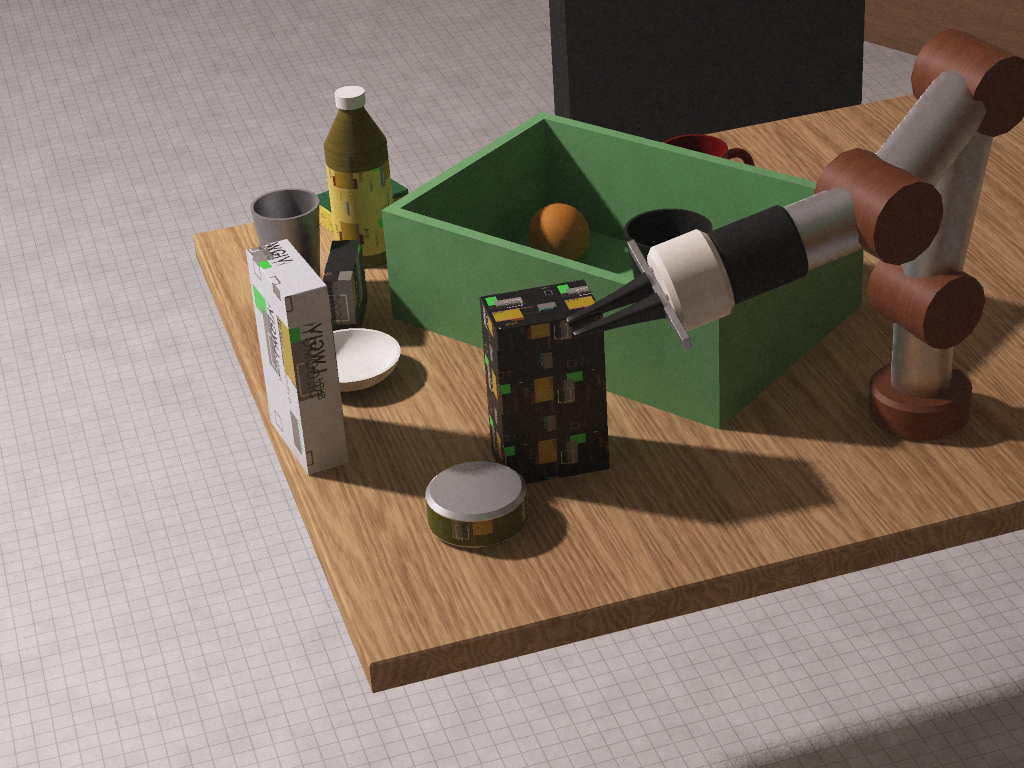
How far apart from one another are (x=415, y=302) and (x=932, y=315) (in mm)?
526

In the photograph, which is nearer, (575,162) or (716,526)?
(716,526)

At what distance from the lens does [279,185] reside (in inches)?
159.34

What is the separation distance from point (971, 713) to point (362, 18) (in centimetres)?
269.2

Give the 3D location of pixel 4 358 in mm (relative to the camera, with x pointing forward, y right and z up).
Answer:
(3530, -883, 44)

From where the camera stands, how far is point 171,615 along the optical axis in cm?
288.6

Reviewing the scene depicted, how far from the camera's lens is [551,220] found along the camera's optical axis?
2041mm

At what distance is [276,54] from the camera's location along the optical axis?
4625 mm

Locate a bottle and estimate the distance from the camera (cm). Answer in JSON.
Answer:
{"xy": [358, 175], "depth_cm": 204.6}

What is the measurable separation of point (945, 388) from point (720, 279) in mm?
341

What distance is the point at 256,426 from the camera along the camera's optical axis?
3.296m

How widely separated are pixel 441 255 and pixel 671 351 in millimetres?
261

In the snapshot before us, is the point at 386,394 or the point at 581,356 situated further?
the point at 386,394

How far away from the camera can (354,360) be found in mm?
1940

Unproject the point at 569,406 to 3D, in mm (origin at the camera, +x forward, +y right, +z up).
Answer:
(1722, 49, -19)

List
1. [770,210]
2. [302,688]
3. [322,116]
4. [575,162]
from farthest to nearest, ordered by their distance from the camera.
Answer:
[322,116]
[302,688]
[575,162]
[770,210]

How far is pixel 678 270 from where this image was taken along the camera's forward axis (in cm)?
152.4

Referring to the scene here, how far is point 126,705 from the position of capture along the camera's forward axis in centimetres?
272.5
